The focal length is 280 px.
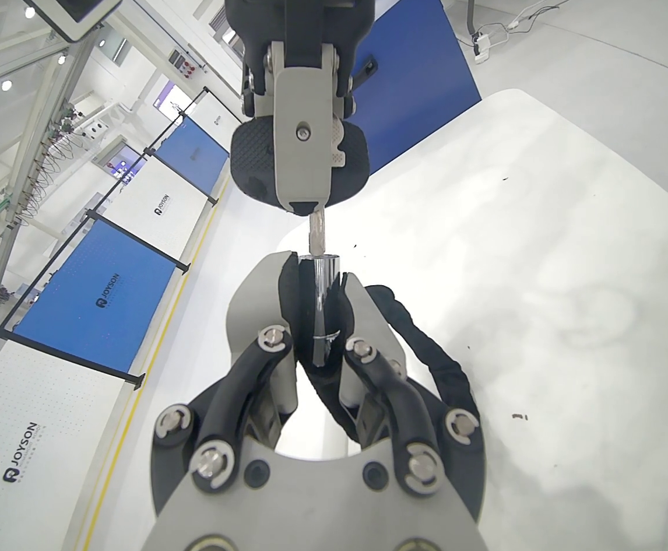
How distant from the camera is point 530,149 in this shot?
1.291 feet

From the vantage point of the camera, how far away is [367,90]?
554 mm

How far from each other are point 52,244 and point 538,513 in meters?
5.847

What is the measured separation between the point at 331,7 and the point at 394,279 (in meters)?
0.364

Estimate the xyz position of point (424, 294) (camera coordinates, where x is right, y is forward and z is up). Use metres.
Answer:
(0.120, 0.377, -0.026)

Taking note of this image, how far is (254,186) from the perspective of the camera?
0.113m

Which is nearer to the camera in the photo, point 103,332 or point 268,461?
point 268,461

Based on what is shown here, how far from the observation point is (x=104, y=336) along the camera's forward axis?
7.831ft

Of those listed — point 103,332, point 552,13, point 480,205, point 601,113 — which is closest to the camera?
point 480,205

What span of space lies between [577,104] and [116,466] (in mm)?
3506

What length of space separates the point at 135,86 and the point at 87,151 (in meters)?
1.495

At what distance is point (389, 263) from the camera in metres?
0.449

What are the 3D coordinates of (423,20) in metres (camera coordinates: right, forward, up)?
(0.155, 0.465, 0.438)

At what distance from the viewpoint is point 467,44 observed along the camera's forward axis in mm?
1881

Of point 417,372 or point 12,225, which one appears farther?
point 12,225

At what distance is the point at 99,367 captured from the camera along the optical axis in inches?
88.62

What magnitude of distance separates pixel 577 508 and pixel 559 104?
1.549m

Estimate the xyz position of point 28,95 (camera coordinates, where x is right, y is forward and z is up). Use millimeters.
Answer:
(-4563, 3496, 2714)

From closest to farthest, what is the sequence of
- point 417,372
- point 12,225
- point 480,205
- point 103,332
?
point 417,372 → point 480,205 → point 103,332 → point 12,225

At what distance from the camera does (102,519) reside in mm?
1647

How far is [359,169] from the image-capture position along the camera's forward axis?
11.9 cm

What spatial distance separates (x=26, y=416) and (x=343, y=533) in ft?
9.729

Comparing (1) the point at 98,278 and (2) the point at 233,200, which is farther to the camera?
(2) the point at 233,200
